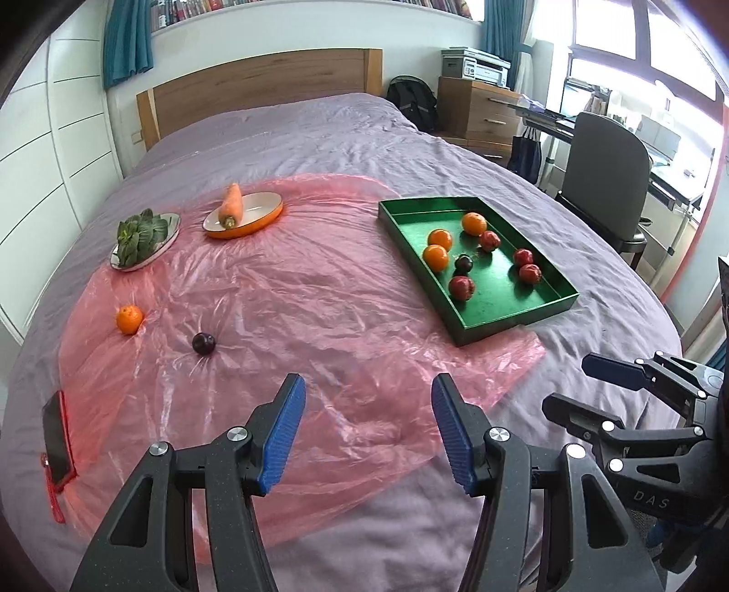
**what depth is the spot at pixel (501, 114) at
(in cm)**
That's 138.6 centimetres.

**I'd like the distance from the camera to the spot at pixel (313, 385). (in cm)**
Around 26.2 centimetres.

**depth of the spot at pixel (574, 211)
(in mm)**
Roughly 922 millimetres from the viewpoint.

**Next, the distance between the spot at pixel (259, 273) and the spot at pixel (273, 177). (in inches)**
Close to 15.9 inches.

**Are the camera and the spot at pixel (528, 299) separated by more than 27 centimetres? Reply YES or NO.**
YES.

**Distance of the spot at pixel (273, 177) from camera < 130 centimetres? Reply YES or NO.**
YES.

